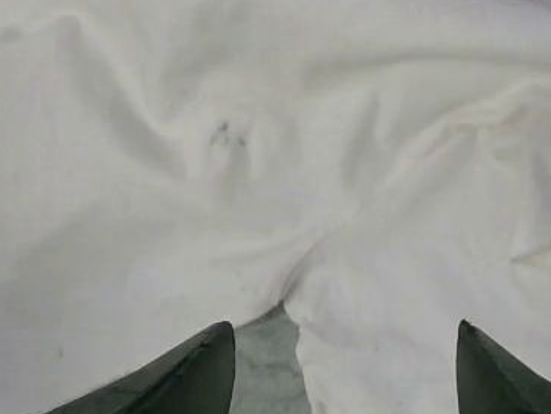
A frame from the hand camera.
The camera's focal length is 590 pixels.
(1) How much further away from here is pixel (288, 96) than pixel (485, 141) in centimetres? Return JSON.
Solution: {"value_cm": 5.2}
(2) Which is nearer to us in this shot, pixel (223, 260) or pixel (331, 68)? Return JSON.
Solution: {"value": "pixel (331, 68)"}
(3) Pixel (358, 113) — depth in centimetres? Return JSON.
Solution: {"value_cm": 31.4}
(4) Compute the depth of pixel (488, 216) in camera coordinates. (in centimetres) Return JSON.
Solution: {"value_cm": 28.0}
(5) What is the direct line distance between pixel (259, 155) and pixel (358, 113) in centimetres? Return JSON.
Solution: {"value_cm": 6.4}
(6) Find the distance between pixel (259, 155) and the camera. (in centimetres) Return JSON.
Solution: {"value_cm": 34.5}
